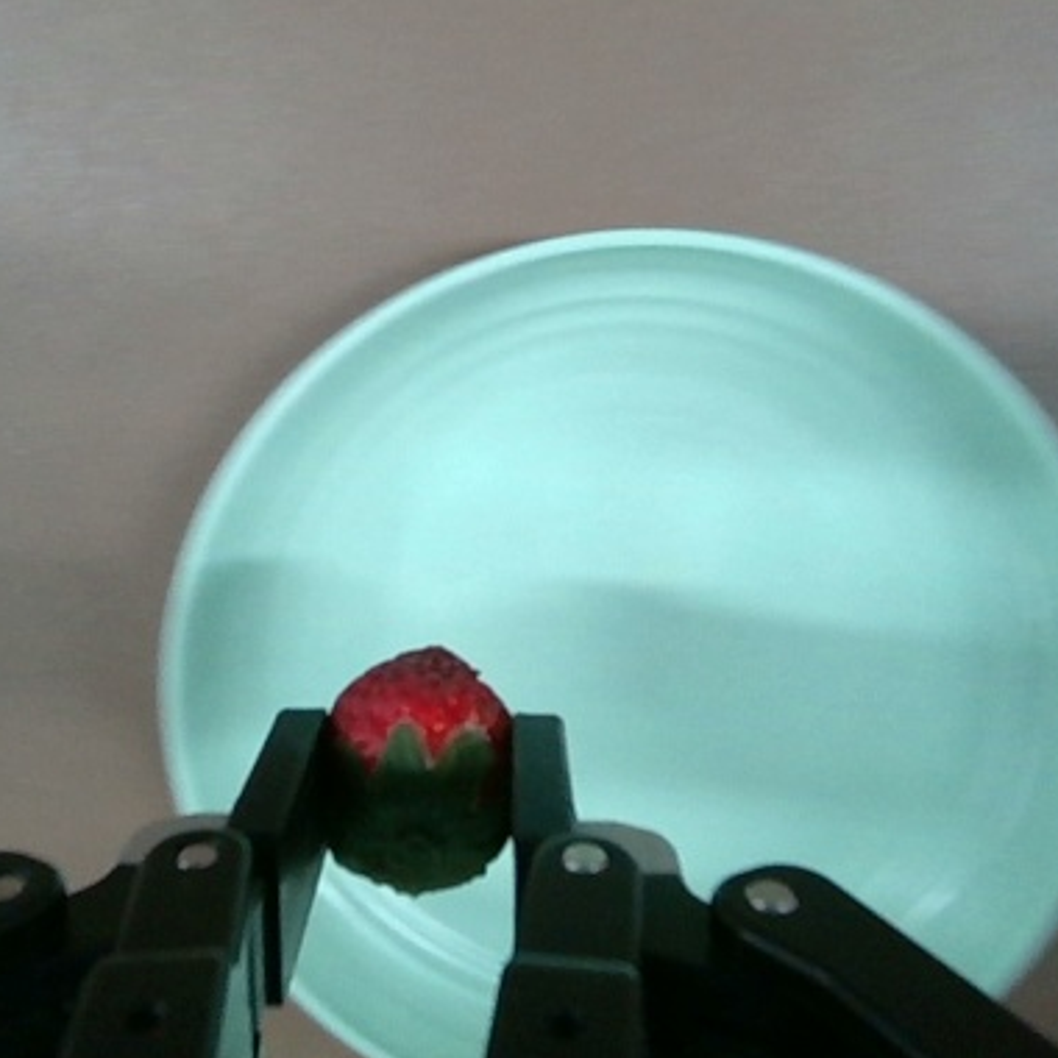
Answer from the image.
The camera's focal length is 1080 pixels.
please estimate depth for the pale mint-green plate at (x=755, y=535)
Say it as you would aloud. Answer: twenty-four centimetres
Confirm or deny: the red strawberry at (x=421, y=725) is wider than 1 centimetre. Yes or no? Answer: yes
